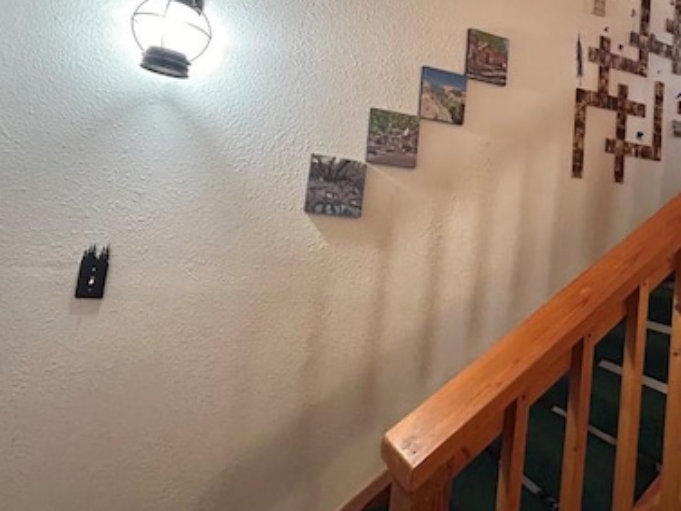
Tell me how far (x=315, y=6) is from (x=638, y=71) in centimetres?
146

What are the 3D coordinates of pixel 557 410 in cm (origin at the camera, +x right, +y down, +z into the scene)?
(77, 55, 180)

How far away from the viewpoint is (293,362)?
69.1 inches

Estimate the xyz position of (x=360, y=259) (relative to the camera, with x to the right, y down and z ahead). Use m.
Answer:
(0.08, 0.01, 1.78)

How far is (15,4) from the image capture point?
1.48 metres

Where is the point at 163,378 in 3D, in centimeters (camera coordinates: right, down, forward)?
(-49, 34, 167)

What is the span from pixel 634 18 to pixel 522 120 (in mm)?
790

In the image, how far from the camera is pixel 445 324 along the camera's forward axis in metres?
1.89

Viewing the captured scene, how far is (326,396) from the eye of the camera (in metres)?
1.79

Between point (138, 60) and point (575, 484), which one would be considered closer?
point (575, 484)

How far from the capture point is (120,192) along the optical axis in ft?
5.20

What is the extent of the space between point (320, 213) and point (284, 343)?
427 mm

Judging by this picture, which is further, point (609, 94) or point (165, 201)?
point (609, 94)

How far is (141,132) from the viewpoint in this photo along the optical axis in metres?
1.58

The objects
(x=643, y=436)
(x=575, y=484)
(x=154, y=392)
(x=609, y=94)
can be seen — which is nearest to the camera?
(x=575, y=484)

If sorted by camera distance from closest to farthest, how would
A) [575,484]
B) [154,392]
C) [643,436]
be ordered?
[575,484]
[643,436]
[154,392]

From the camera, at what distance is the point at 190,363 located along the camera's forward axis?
168 cm

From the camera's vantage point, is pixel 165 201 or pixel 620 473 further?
pixel 165 201

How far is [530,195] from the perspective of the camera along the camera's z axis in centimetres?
195

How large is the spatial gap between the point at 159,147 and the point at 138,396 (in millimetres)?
717

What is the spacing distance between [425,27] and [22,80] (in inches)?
47.7

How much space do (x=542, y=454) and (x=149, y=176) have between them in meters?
1.42

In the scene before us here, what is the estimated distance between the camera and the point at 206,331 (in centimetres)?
168
